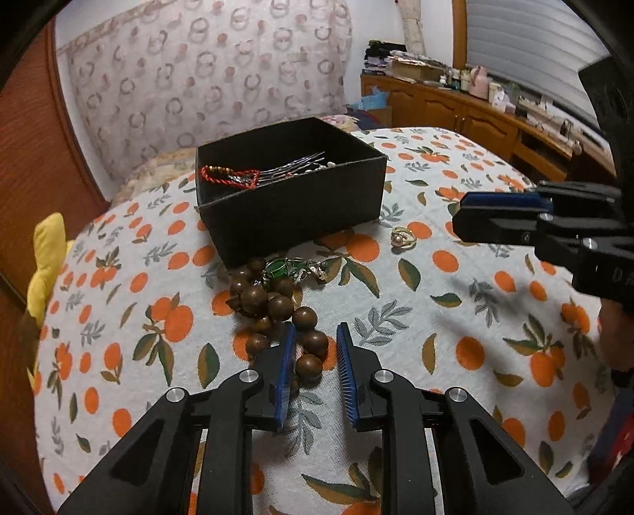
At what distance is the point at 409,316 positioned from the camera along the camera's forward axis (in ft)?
0.449

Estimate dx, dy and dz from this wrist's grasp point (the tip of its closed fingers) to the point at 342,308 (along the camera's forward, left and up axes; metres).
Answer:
(0.014, -0.016, 0.012)

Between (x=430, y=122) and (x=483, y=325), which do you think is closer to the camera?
(x=483, y=325)

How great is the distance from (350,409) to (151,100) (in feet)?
7.092

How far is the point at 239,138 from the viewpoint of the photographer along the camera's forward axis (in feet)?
0.686

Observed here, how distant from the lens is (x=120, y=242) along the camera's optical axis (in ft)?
0.676

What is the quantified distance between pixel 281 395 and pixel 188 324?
0.099 meters

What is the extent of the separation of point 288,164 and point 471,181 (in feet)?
0.714

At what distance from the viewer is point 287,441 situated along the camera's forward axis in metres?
0.097

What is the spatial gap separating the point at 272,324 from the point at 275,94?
209.3 centimetres

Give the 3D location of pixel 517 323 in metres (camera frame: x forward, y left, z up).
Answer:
(0.123, -0.139, -0.037)

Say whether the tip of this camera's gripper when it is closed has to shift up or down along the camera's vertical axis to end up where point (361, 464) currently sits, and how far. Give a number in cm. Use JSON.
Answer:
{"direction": "down", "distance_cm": 5.7}

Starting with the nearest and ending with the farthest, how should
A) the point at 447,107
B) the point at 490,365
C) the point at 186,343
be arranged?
the point at 490,365 < the point at 186,343 < the point at 447,107

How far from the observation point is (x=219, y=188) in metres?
0.226

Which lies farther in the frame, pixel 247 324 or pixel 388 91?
pixel 388 91

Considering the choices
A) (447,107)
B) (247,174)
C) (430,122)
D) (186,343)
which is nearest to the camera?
(186,343)

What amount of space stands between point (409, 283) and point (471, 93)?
179.0cm

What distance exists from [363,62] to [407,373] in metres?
2.452

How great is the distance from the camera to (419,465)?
0.134 feet

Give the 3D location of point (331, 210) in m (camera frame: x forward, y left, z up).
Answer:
(0.167, -0.010, 0.041)

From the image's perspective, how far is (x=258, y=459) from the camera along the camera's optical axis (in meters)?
0.090

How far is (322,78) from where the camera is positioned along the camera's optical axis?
157.8cm

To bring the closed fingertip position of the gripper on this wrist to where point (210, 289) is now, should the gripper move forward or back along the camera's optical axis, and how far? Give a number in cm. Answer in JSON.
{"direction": "forward", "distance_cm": 2.7}

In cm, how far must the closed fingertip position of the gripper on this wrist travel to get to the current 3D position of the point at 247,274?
5.5

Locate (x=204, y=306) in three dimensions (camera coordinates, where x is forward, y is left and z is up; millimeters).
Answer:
(149, 75, -24)

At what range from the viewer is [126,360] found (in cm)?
12.2

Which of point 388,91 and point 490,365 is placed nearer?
point 490,365
